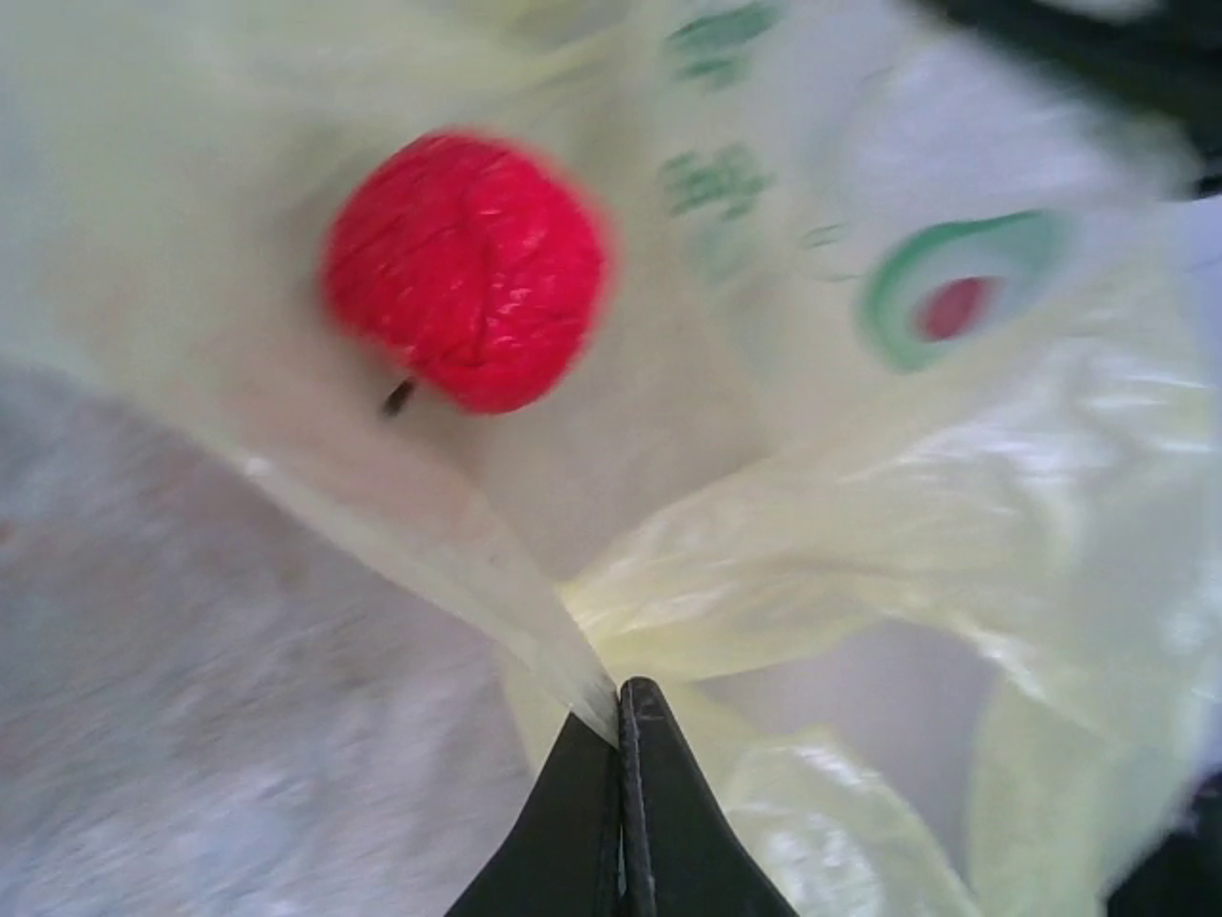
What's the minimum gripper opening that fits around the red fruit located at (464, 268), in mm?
62 millimeters, roughly.
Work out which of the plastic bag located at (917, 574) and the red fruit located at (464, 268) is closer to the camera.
The red fruit.
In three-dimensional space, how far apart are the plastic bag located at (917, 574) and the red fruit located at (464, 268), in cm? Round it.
About 24 centimeters.
